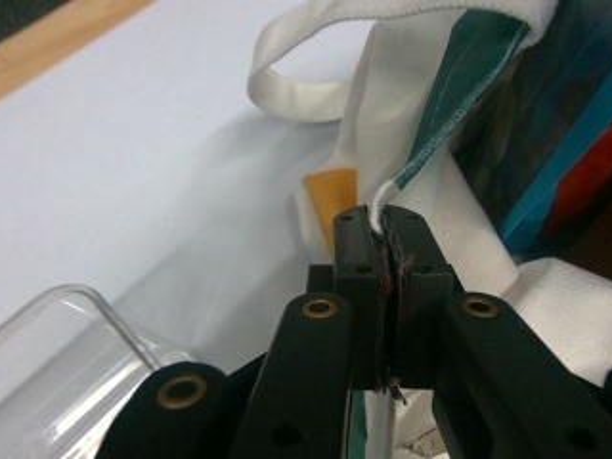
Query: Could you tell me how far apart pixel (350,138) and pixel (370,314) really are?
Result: 10.7 centimeters
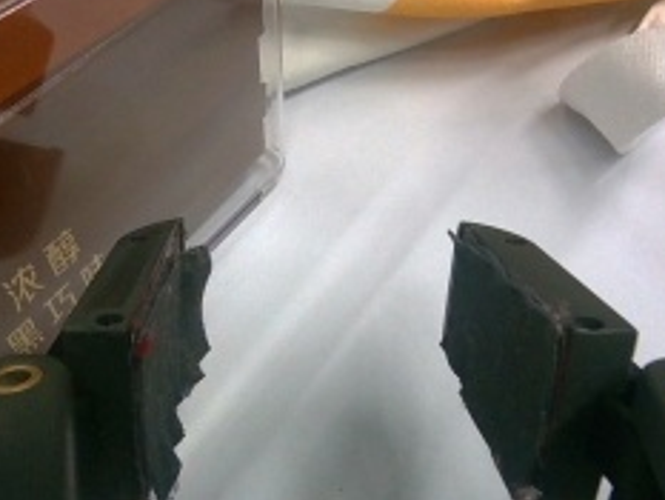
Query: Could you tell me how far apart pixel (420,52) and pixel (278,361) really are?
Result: 11.7 centimeters
